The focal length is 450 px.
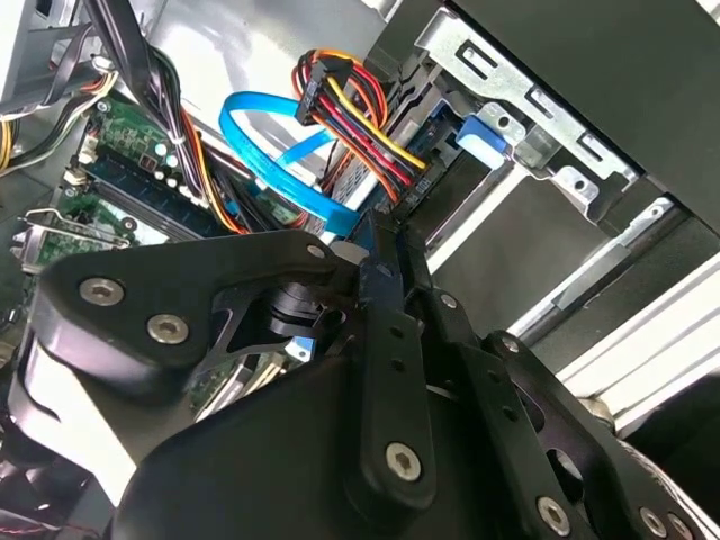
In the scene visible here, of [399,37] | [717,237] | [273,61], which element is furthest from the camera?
[273,61]

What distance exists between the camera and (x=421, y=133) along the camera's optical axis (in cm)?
15.8

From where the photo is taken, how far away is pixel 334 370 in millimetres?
84

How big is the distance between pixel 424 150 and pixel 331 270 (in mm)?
70

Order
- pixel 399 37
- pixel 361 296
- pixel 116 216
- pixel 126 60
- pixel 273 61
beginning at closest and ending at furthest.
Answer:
pixel 361 296, pixel 399 37, pixel 126 60, pixel 273 61, pixel 116 216

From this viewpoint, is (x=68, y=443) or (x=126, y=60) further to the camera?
(x=126, y=60)

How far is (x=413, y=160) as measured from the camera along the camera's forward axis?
150 mm

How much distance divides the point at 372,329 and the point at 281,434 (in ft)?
0.09

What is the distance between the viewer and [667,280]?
0.15 meters

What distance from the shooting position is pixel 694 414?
60.7cm

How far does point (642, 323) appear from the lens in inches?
14.91

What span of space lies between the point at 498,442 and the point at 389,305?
39 millimetres

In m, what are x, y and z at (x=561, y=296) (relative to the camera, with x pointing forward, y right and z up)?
(0.165, 0.076, -0.011)

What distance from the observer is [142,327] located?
6.8 centimetres

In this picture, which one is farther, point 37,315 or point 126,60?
point 126,60

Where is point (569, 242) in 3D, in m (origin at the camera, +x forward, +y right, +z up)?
(0.183, 0.087, 0.011)

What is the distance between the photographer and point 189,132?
23.7 cm

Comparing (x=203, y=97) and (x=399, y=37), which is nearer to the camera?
(x=399, y=37)

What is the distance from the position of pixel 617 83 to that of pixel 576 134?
0.02 metres

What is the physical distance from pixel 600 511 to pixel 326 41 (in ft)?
0.90

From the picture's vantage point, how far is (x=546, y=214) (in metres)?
0.23

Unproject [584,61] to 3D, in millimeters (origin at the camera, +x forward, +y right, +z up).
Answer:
(119, 61, 56)

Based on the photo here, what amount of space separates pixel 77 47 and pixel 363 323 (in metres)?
0.20
